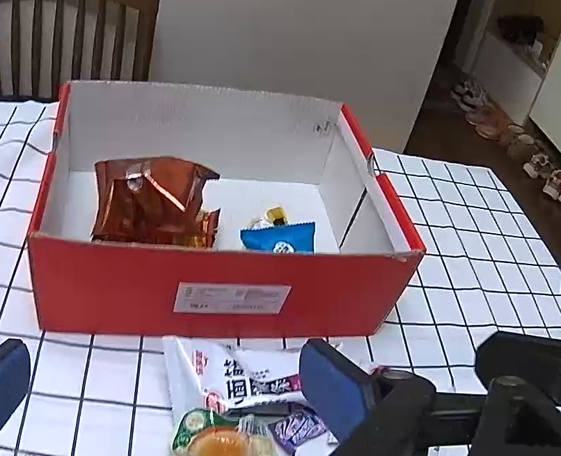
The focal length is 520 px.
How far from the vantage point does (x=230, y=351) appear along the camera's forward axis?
362mm

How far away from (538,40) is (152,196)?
2.804 metres

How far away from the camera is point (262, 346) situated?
411 mm

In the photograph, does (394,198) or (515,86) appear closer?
(394,198)

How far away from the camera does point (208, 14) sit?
1.160 metres

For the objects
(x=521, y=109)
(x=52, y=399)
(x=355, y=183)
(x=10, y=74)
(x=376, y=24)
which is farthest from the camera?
(x=521, y=109)

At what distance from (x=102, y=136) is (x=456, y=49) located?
10.043 feet

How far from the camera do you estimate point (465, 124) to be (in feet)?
8.625

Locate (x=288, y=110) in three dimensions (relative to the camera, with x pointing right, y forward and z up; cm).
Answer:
(1.0, 51.3, 11.7)

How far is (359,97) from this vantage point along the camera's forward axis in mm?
1398

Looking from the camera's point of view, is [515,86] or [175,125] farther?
[515,86]

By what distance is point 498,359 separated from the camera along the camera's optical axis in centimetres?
14.8

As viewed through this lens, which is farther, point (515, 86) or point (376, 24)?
point (515, 86)

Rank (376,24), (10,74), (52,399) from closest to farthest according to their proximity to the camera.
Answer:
1. (52,399)
2. (10,74)
3. (376,24)

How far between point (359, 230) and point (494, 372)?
1.084 feet

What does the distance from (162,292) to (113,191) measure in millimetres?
83

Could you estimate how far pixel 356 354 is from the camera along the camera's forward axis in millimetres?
429

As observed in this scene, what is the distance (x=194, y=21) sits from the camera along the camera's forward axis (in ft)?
3.823

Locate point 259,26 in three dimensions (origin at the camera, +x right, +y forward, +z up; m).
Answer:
(-0.037, 1.208, 0.488)

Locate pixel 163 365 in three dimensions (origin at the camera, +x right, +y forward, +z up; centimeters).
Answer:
(-8.5, 37.4, -10.4)

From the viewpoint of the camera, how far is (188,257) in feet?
1.067

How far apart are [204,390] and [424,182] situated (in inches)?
17.08

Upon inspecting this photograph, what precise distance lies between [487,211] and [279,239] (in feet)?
1.121
